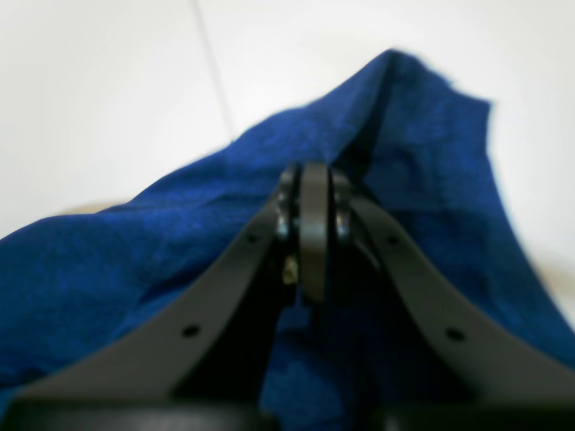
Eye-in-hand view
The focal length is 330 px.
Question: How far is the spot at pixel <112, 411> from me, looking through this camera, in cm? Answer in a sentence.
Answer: The range from the camera to the spot at pixel <112, 411> is 4cm.

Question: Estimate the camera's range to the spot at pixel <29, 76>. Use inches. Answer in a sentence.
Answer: The depth of the spot at pixel <29, 76> is 7in.

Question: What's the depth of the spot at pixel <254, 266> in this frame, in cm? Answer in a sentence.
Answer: From where the picture was taken, the spot at pixel <254, 266> is about 7cm away.

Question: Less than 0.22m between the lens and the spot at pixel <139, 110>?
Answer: Yes.

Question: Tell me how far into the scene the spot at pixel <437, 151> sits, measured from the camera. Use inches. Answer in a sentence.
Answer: Looking through the camera, the spot at pixel <437, 151> is about 5in away.

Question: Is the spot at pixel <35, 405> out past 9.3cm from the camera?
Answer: No.

